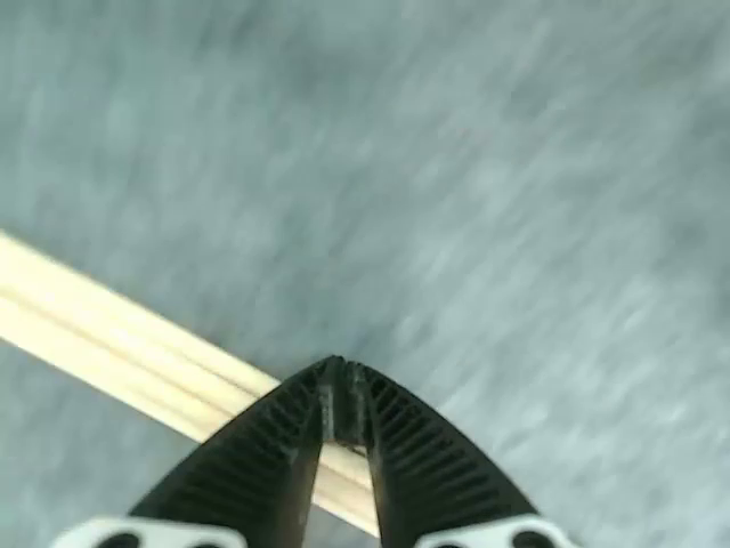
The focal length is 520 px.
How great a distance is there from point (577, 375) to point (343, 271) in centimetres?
7.1

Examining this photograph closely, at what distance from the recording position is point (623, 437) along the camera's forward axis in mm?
150

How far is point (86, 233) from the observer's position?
14.1cm

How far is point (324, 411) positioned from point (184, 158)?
0.240 feet

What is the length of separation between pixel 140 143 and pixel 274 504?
0.314ft

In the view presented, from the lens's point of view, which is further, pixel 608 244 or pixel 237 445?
pixel 608 244

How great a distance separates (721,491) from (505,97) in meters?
0.132

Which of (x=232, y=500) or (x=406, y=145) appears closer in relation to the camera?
(x=232, y=500)

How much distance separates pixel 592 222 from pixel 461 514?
0.278 ft

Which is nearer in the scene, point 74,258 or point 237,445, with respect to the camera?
point 237,445

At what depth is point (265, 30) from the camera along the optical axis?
12.3cm

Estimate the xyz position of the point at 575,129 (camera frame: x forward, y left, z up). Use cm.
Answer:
(12.8, -5.3, 3.4)

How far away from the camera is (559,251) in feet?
0.448

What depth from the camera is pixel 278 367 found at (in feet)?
0.489

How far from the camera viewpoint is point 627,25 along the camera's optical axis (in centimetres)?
12.0

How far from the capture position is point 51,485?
166mm

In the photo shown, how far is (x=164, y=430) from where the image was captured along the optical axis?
15.8 centimetres

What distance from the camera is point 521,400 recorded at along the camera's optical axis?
0.487 ft

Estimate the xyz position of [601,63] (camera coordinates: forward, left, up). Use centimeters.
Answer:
(12.3, -5.7, 4.8)

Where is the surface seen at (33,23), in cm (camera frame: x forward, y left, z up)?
(12.5, 7.9, 5.9)

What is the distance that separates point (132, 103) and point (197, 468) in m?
0.091
